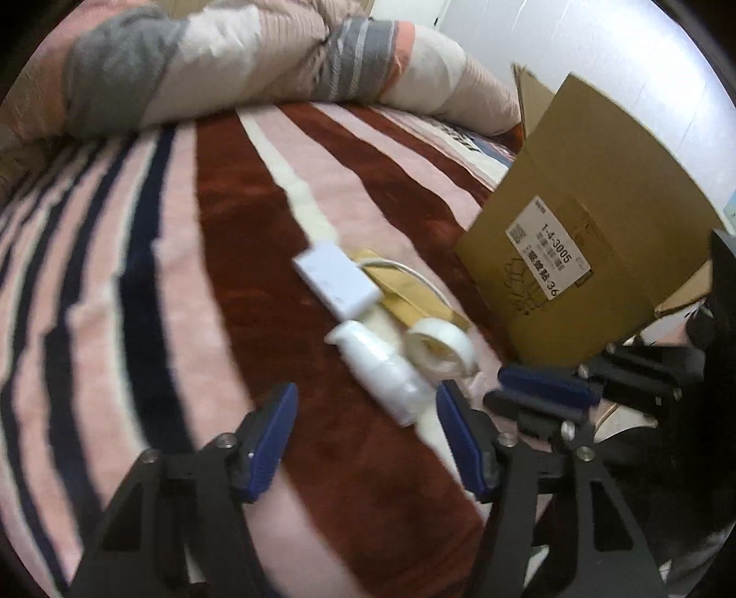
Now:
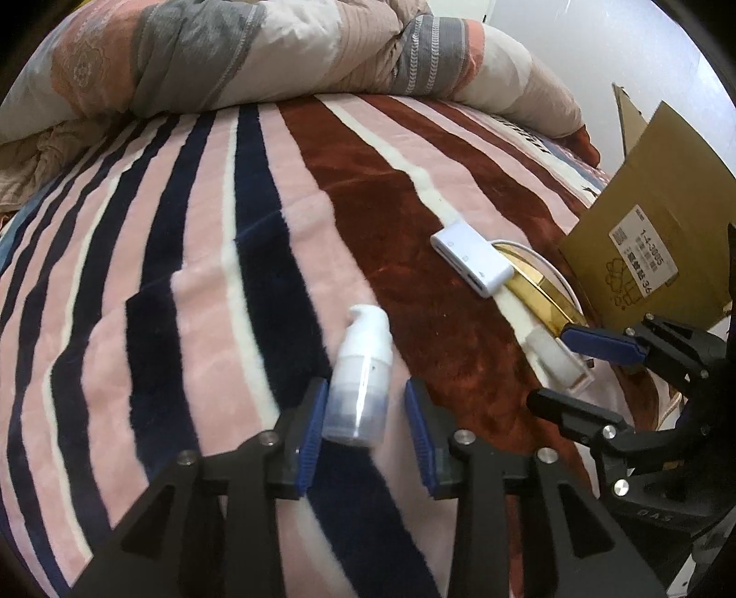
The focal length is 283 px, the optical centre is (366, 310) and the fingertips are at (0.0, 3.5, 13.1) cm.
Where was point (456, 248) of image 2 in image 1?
[315, 273]
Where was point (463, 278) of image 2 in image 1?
[320, 300]
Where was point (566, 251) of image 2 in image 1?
[462, 254]
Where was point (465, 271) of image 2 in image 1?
[322, 295]
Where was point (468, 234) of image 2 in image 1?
[333, 255]
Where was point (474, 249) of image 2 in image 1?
[334, 273]
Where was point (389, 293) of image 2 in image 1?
[238, 317]
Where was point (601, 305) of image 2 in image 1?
[503, 311]
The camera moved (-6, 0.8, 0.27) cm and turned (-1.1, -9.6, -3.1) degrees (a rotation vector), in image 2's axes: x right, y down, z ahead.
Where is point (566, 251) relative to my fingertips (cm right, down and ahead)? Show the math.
Same point in image 1: (462, 254)
Lens distortion: too large to triangulate
Depth by eye ≈ 20.3 cm
Right of the camera ≈ 18.0 cm
Down from the camera ≈ -5.3 cm
From the fingertips = (right, down, depth) − fingertips = (18.0, -5.3, 20.3) − (0.0, 3.5, 13.1) = (18.0, -8.8, 7.2) cm
Is that point where the fingertips would close? no
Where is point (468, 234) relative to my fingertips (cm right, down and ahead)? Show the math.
Same point in image 1: (333, 255)
Lens distortion: too large to triangulate
Depth by eye ≈ 17.2 cm
Right of the camera ≈ 6.7 cm
Down from the camera ≈ -5.0 cm
From the fingertips = (right, down, depth) − fingertips = (6.7, -5.0, 17.2) − (0.0, 3.5, 13.1) = (6.7, -8.5, 4.1) cm
Is that point where the fingertips would close? no
